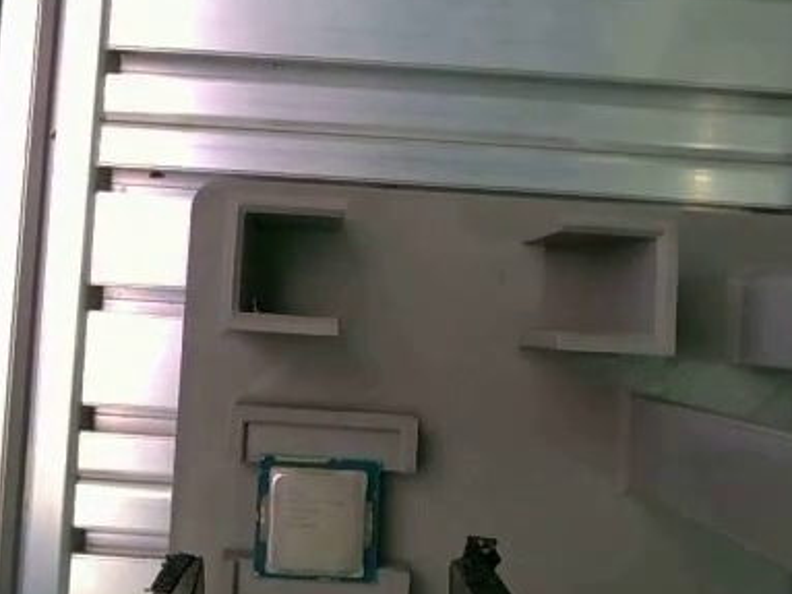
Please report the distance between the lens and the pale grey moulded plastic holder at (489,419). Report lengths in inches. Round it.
Its depth is about 10 in.
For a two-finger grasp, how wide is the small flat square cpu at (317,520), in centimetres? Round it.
Roughly 4 cm.
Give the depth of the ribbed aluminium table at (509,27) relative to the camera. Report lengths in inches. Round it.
The depth is 11 in.
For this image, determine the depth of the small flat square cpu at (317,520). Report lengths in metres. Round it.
About 0.25 m.
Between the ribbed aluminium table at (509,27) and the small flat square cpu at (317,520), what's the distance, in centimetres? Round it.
Best guess: 17 cm.
